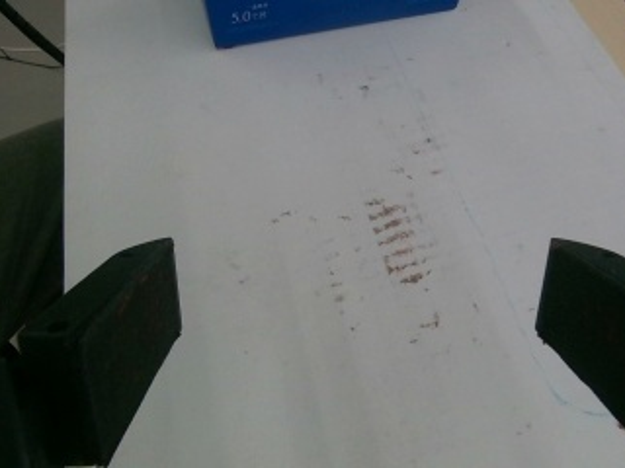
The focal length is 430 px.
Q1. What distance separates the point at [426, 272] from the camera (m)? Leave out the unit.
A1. 0.307

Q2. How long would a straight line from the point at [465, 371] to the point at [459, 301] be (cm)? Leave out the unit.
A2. 4.8

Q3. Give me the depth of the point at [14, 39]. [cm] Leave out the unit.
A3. 129.4

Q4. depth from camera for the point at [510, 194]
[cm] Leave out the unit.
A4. 33.7

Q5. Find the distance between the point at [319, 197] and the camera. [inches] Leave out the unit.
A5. 13.0

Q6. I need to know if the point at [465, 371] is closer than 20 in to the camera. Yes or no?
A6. yes

